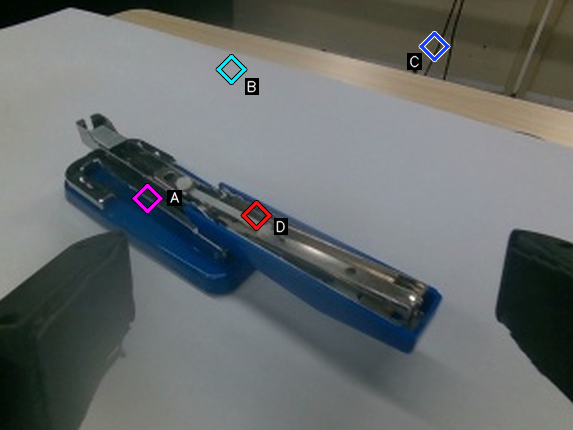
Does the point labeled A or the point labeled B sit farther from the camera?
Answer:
point labeled B
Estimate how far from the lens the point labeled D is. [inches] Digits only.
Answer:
7.2
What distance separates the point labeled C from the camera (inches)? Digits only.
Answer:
51.6
